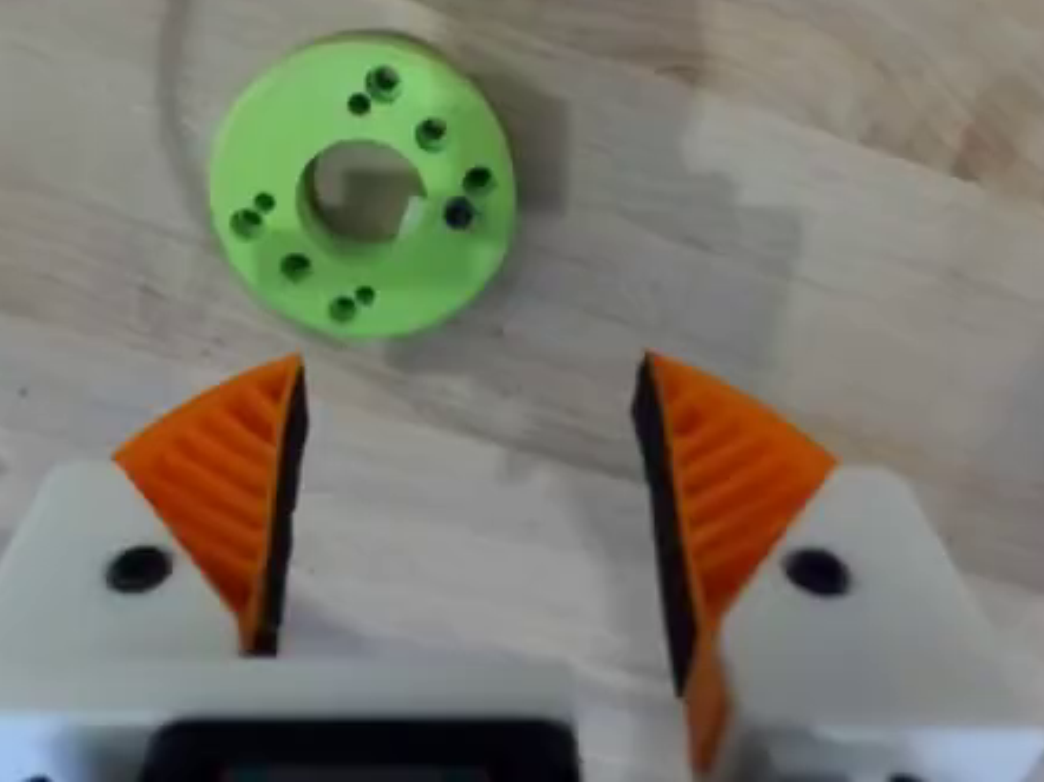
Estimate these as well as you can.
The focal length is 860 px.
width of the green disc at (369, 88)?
0.086 m
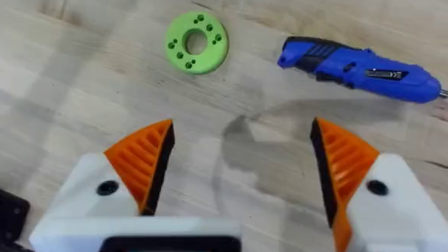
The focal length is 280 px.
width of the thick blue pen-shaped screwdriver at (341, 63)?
0.048 m
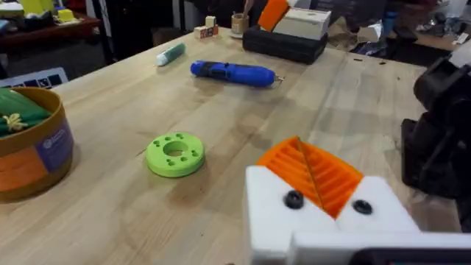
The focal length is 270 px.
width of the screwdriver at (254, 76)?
0.041 m
